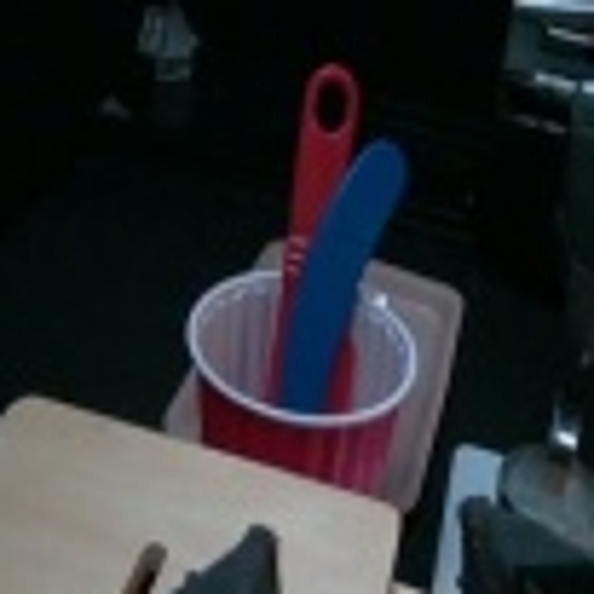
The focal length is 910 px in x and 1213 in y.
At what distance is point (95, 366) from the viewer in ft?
1.987

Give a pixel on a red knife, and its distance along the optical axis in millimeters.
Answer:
[320, 158], 449 millimeters

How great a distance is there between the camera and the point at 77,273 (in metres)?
0.683

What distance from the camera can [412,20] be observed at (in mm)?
963

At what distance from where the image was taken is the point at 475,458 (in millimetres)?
567

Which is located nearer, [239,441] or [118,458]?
[118,458]

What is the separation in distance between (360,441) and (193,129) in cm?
49.6

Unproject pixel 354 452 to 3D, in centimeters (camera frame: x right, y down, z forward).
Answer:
(2.8, 5.7, 43.6)

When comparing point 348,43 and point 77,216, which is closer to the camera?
point 77,216

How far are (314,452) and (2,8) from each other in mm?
466

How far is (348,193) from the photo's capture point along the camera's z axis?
1.431 feet

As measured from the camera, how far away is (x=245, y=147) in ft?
2.824

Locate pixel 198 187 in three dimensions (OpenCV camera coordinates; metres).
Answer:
(-0.082, -0.069, 0.786)

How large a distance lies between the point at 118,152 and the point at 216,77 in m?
0.179

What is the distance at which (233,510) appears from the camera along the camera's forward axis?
1.030 ft

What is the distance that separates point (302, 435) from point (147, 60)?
2.028 ft

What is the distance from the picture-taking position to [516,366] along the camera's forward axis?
64.8cm

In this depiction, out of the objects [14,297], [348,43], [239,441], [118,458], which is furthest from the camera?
[348,43]
